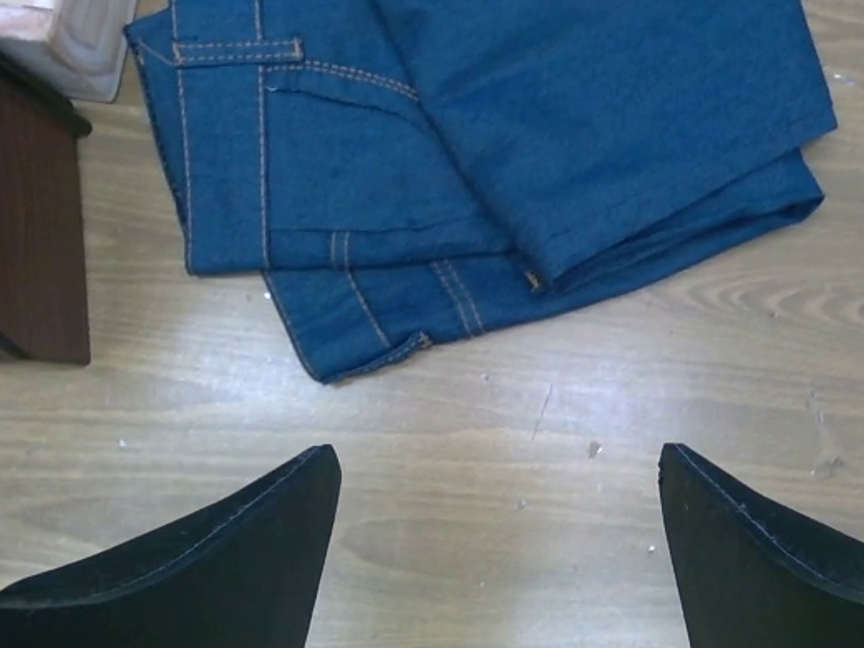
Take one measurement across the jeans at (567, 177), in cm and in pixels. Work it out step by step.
Actual span ~ 32.4 cm
Edge pixels: (166, 177), (811, 177)
Span in pixels = 811 - 166 = 645 px
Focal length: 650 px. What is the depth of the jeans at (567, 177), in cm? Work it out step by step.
Distance from the camera = focal length * actual span / span in pixels = 650 * 32.4 / 645 = 32.7 cm
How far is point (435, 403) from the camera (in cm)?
33.6
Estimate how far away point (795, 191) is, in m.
0.320
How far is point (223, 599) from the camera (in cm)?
9.3
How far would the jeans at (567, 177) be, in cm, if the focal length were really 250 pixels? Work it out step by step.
Distance from the camera = focal length * actual span / span in pixels = 250 * 32.4 / 645 = 12.6 cm
